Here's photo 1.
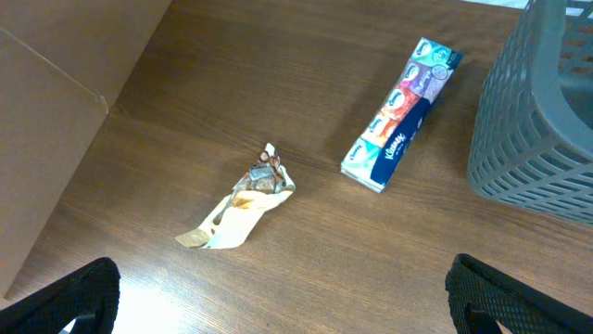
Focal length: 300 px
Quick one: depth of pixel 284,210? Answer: approximately 50.5 centimetres
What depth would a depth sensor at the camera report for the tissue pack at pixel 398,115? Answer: approximately 46.8 centimetres
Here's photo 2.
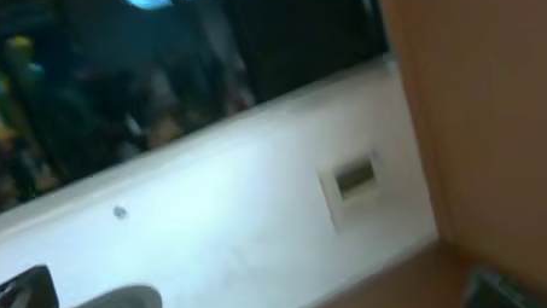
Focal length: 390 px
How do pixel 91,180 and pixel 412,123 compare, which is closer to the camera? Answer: pixel 91,180
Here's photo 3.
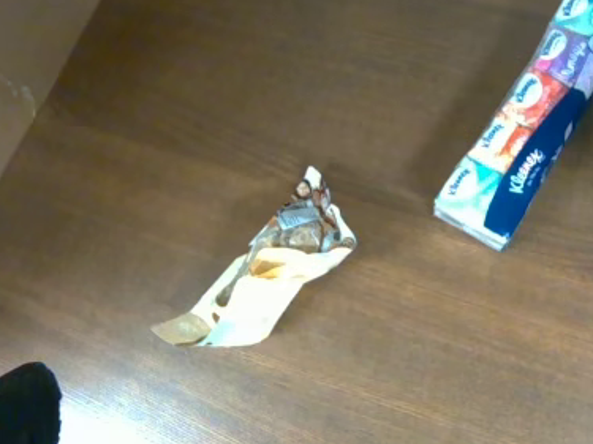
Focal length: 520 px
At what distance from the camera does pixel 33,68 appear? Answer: approximately 64.3 centimetres
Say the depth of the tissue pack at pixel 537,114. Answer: approximately 44.1 centimetres
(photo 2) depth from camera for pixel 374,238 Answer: approximately 79.6 centimetres
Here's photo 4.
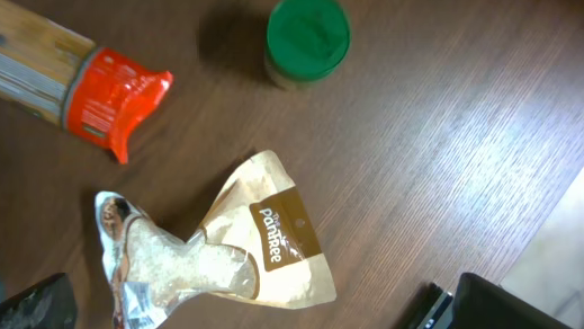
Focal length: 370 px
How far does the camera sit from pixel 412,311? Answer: approximately 39.6 centimetres
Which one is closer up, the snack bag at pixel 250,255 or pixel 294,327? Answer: the snack bag at pixel 250,255
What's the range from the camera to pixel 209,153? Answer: approximately 36.2 centimetres
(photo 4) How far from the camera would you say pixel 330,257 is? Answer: approximately 38.2 centimetres
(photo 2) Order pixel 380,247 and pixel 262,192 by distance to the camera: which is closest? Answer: pixel 262,192
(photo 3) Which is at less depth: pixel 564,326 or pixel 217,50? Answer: pixel 564,326
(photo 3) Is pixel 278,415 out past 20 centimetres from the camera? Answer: yes
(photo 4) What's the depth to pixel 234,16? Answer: approximately 35.4 centimetres
